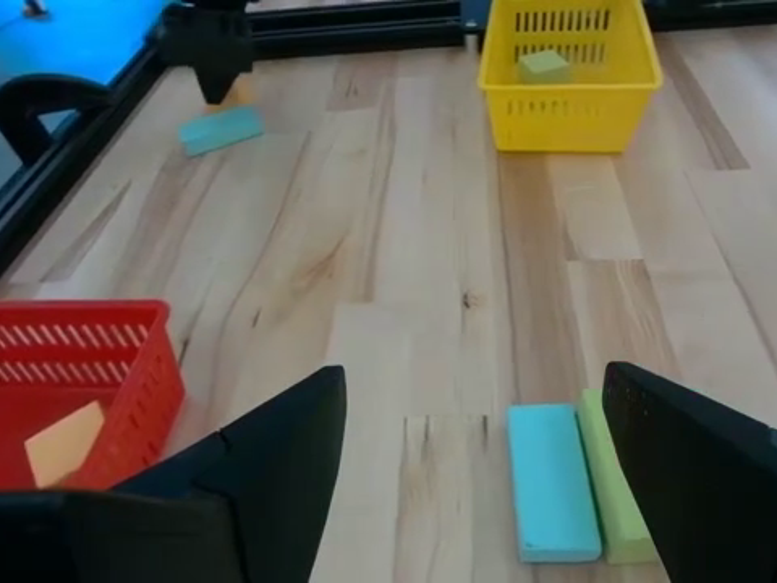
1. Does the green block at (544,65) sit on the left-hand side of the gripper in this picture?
Nope
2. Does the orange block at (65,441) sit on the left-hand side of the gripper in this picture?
Yep
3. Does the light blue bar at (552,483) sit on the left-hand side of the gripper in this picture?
Nope
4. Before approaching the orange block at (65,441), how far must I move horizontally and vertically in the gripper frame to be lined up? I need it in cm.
Left by 16.0 centimetres; down by 7.5 centimetres
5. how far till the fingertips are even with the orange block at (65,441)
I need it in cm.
8.5 centimetres
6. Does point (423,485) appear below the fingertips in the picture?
Yep
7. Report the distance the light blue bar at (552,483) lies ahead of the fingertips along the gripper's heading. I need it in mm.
71 millimetres
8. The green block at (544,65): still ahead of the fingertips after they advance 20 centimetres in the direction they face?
Yep
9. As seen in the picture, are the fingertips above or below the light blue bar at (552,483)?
Above
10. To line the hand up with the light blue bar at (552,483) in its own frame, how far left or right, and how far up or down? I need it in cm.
Right by 3.9 centimetres; down by 8.3 centimetres
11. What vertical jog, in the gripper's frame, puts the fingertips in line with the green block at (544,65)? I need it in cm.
Up by 8.5 centimetres
